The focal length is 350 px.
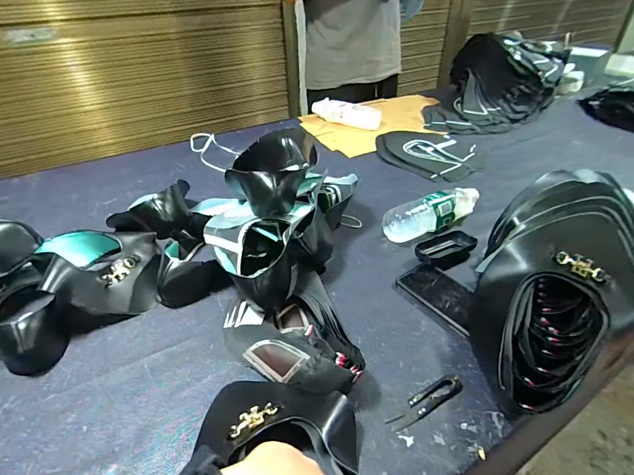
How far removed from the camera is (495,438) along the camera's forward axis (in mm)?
371

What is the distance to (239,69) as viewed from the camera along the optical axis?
81.05 inches

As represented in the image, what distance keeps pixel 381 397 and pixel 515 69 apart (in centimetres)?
111.3

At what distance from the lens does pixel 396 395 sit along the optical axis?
0.409 metres

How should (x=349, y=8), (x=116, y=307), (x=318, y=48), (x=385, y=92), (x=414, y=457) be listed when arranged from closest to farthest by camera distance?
1. (x=414, y=457)
2. (x=116, y=307)
3. (x=349, y=8)
4. (x=318, y=48)
5. (x=385, y=92)

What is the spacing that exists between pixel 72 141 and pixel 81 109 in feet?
0.600

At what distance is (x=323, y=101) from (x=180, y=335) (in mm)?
905

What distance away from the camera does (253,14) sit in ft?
6.370

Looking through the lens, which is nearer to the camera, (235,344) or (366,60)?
(235,344)

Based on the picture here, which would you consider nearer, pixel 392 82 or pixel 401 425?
pixel 401 425

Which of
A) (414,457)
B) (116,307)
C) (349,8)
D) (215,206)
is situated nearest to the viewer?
(414,457)

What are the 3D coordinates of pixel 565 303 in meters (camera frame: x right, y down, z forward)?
(0.308, 0.082, 0.435)

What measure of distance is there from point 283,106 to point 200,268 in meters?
1.895

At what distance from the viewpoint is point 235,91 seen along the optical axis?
6.947ft

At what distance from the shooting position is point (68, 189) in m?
0.814

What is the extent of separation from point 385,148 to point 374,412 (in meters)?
0.764

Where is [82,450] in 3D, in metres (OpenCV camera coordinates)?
(-0.250, 0.227, 0.374)

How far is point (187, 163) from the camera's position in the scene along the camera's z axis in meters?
0.928

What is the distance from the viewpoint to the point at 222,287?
55.8 cm

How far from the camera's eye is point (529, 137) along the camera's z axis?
3.512 feet

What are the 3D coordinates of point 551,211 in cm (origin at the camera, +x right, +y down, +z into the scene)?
(32.5, -3.6, 48.8)

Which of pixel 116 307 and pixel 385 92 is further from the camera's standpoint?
pixel 385 92

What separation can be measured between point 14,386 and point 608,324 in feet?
2.296
